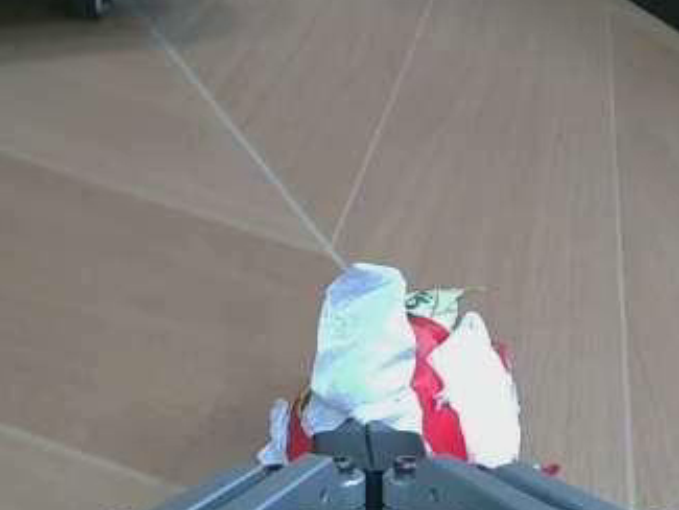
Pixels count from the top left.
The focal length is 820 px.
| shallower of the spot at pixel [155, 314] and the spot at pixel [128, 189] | The spot at pixel [155, 314]. |
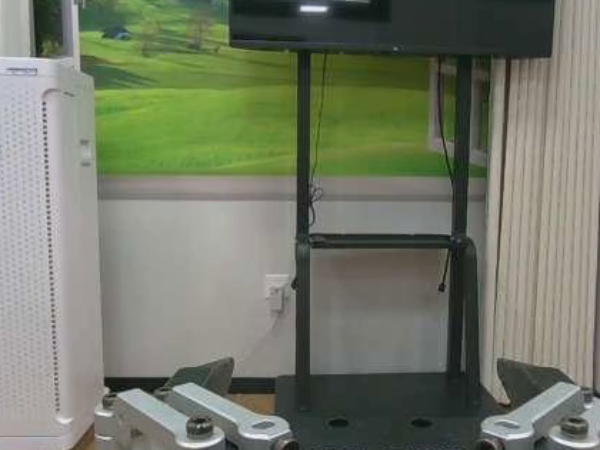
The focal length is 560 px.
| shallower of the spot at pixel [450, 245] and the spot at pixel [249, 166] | The spot at pixel [450, 245]. |
